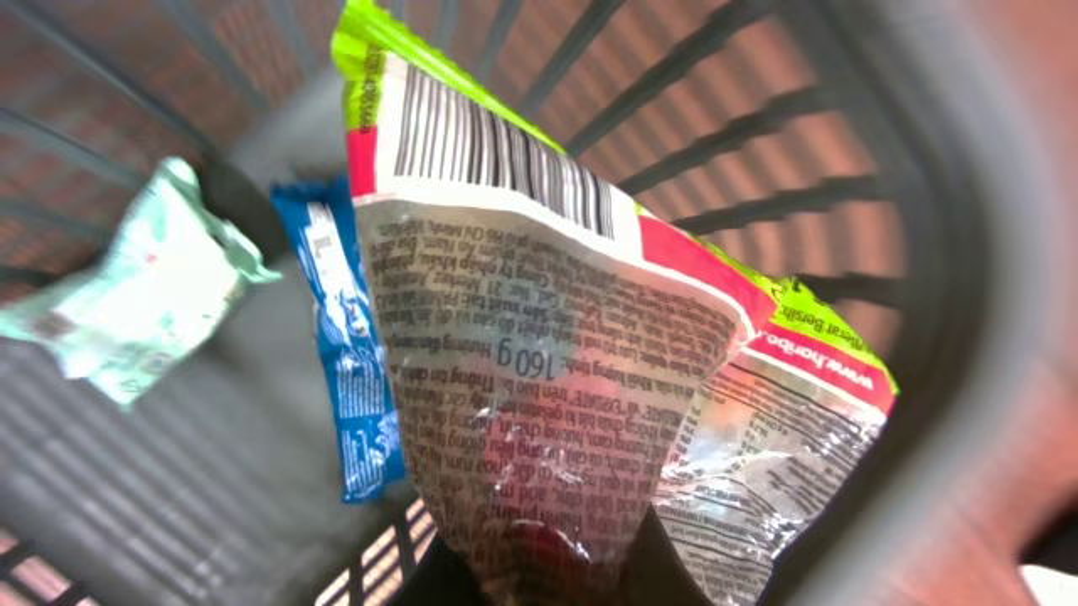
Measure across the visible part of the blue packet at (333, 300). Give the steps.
Real span ≈ 19.1 cm
Edge pixels: (308, 183), (376, 496)
Span in pixels = √((376 − 308)² + (496 − 183)²) = 320 px
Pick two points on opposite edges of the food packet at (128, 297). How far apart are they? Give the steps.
Real span ≈ 10.5 cm
Edge pixels: (58, 358), (219, 220)
Span in pixels = √((219 − 58)² + (358 − 220)²) = 212 px
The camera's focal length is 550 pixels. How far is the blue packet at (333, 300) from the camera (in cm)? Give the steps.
Distance from the camera = focal length × real span ÷ span in pixels = 550 × 19.1 ÷ 320 = 32.8 cm
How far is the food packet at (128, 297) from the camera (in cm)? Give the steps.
Distance from the camera = focal length × real span ÷ span in pixels = 550 × 10.5 ÷ 212 = 27.2 cm
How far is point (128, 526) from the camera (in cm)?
32.0
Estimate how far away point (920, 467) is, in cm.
14.4
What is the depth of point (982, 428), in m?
0.145
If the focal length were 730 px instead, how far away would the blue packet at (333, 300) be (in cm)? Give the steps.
Distance from the camera = focal length × real span ÷ span in pixels = 730 × 19.1 ÷ 320 = 43.6 cm
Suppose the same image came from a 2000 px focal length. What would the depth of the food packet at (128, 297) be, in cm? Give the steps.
Distance from the camera = focal length × real span ÷ span in pixels = 2000 × 10.5 ÷ 212 = 99.1 cm
